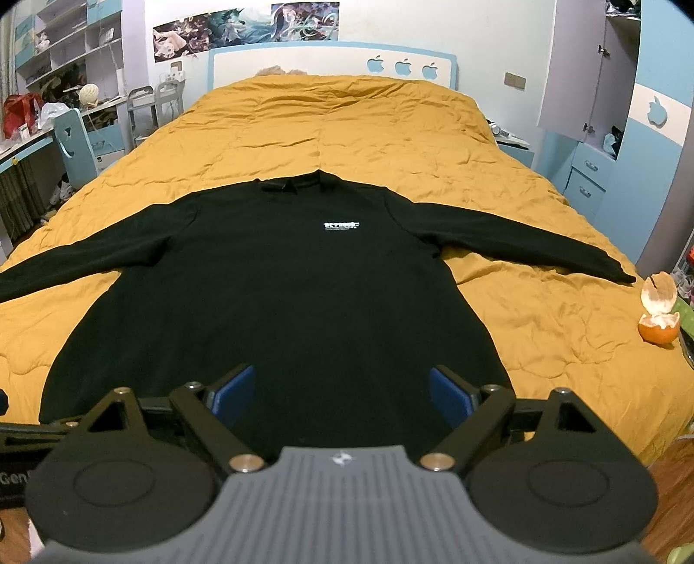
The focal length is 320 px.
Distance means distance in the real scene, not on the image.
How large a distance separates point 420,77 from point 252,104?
1.067 meters

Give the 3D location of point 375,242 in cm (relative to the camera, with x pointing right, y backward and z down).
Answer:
(4.7, -54.2, -8.5)

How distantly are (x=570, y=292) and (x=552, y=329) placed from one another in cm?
12.8

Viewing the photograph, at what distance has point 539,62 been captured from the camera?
1528mm

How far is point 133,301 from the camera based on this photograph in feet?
1.285

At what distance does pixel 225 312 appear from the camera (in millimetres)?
392

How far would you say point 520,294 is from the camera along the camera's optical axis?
0.450 meters

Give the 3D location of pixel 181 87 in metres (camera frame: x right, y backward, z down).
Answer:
(-1.144, -1.692, -1.411)

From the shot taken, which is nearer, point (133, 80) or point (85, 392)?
point (85, 392)

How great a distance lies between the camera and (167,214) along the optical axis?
594mm

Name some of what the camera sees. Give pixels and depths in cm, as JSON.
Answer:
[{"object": "black long-sleeved sweater", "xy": [278, 295], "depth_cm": 42.6}, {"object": "mustard bedspread", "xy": [330, 126], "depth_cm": 128.7}]

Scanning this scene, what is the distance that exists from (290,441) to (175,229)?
1.529 feet

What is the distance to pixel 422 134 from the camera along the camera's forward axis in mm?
1245

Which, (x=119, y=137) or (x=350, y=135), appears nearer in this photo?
(x=350, y=135)

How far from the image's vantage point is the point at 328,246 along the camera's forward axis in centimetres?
52.8

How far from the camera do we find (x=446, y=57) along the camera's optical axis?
5.270ft

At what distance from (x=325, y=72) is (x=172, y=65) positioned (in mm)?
1116

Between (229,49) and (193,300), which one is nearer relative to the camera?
(193,300)
